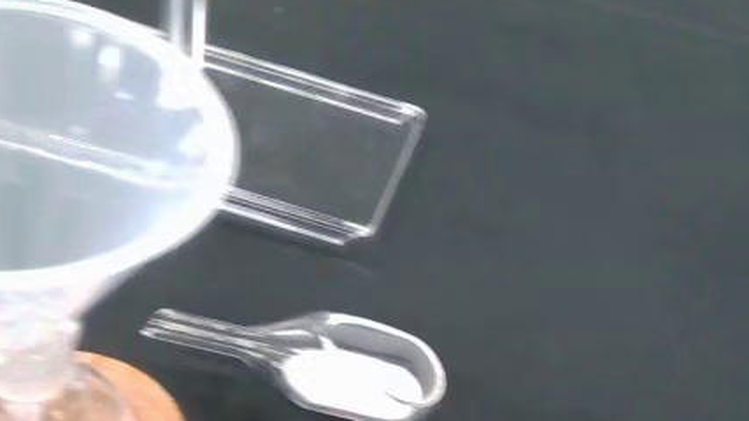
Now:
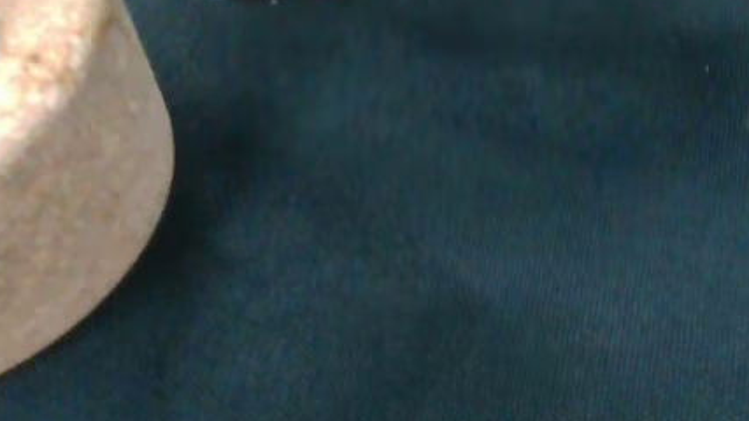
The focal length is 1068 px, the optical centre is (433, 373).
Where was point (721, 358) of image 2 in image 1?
out of view
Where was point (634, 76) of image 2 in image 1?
out of view
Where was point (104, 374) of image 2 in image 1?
out of view
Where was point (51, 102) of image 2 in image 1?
out of view
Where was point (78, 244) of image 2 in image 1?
out of view
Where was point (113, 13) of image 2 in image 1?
out of view
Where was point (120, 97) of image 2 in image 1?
out of view
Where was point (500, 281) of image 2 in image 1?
out of view
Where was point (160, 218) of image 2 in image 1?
out of view
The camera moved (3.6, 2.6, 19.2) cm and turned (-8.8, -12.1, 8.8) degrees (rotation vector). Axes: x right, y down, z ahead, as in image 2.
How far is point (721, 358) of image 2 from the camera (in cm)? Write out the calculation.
Same point in image 1: out of view, so can't triangulate
Depth by eye ≈ 13.2 cm
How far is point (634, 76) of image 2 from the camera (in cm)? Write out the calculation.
Same point in image 1: out of view, so can't triangulate
Depth by eye ≈ 16.0 cm
